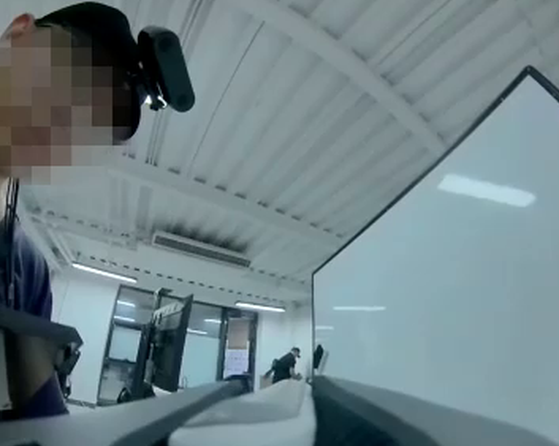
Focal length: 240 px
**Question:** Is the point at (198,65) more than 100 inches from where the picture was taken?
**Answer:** No.

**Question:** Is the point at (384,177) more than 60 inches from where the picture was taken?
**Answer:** Yes.

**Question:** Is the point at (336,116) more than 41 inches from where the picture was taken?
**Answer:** Yes.

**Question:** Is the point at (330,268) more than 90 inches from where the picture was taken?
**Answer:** No.

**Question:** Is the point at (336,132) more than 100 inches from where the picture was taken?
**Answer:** No.

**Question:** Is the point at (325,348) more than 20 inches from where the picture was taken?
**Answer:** Yes.

